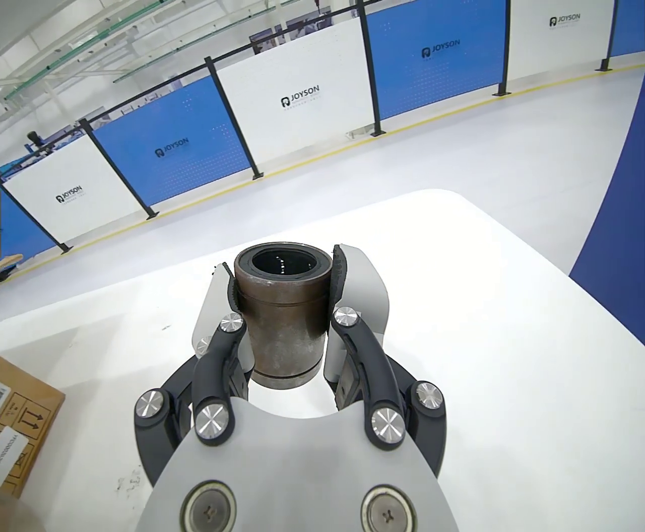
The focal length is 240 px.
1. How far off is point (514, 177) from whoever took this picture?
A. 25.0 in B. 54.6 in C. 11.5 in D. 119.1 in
B.
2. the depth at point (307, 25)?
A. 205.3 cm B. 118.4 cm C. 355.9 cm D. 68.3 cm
A.
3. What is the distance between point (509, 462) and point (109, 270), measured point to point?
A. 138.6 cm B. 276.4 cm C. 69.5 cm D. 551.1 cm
B.
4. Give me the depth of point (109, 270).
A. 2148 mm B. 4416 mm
A.
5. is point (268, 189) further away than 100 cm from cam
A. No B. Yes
B.
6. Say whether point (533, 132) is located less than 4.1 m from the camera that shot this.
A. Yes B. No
A.
